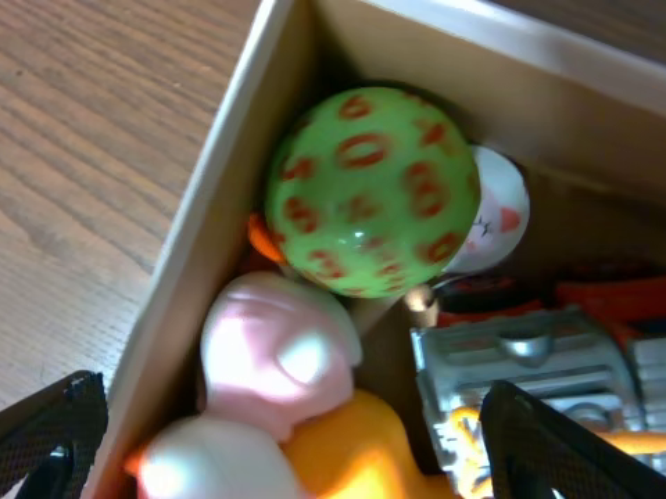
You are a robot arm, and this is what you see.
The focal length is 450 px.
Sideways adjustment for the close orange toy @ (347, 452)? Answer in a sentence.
The left/right displacement of the close orange toy @ (347, 452) relative to the tool tip is 1.8 centimeters right.
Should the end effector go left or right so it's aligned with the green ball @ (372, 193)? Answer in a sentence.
To bring the tool in line with the green ball @ (372, 193), nudge it right.
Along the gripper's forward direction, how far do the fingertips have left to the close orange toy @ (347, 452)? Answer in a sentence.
Along the tool axis, the close orange toy @ (347, 452) sits beyond the tool tip by 3.0 centimeters.
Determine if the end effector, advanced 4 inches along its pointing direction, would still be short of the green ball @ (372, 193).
no
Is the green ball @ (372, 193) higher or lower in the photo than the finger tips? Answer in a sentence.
In the photo, the green ball @ (372, 193) appears higher than the finger tips.
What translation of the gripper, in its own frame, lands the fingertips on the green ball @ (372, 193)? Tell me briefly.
Move 2.2 centimeters right, 3.3 centimeters up and 4.7 centimeters forward.
